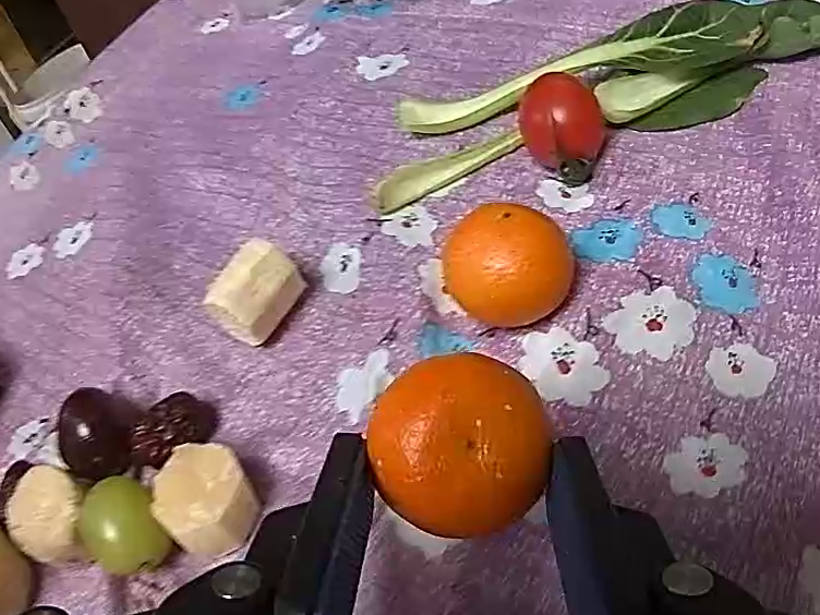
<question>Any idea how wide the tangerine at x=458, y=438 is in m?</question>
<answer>The width across the tangerine at x=458, y=438 works out to 0.031 meters.</answer>
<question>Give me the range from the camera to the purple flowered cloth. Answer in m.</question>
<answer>The camera sees the purple flowered cloth at a depth of 0.170 meters.</answer>
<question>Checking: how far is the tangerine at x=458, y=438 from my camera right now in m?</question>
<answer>The depth of the tangerine at x=458, y=438 is 0.109 meters.</answer>
